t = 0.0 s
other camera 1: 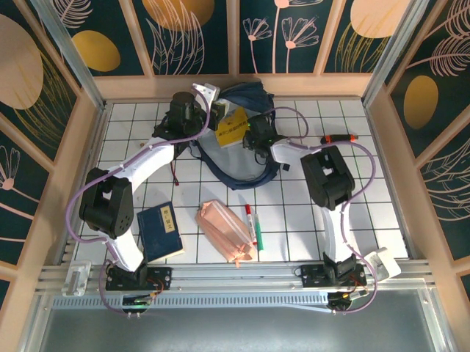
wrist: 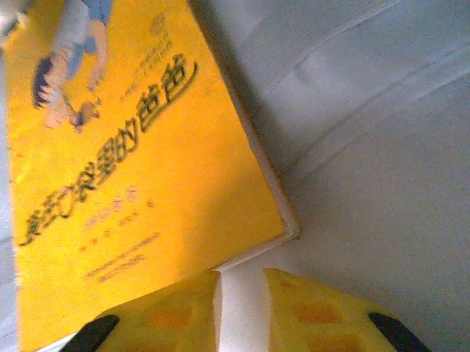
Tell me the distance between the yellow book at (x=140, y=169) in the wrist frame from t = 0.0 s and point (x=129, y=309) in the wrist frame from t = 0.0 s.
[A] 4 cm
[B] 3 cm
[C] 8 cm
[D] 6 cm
[D]
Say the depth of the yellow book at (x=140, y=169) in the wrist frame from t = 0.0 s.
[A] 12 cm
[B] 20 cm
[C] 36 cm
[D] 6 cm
[A]
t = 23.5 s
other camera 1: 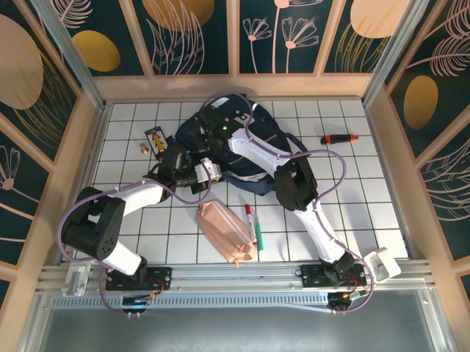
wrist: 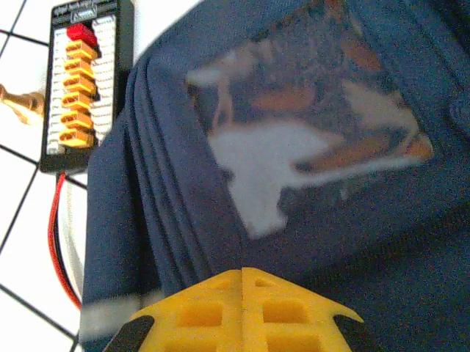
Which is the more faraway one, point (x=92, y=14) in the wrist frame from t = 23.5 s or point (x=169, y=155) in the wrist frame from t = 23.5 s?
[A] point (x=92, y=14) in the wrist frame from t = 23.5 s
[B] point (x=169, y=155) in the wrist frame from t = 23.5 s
[A]
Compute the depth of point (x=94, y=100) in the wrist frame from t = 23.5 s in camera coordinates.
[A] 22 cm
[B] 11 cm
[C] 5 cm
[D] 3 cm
[A]
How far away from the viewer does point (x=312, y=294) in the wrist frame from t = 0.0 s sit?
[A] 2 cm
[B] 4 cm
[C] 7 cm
[C]
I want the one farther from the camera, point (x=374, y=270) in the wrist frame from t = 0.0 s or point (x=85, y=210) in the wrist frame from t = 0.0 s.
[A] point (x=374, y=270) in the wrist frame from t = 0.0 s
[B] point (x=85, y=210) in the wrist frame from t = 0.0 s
[B]
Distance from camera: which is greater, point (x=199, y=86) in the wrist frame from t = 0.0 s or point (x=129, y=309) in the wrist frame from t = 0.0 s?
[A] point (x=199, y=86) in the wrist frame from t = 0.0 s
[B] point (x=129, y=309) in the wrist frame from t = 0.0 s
[A]
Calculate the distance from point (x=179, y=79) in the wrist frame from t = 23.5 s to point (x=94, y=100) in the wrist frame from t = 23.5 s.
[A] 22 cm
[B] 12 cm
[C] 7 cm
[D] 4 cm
[C]
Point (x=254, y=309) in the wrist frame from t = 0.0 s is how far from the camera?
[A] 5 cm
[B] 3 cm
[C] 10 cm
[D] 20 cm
[C]
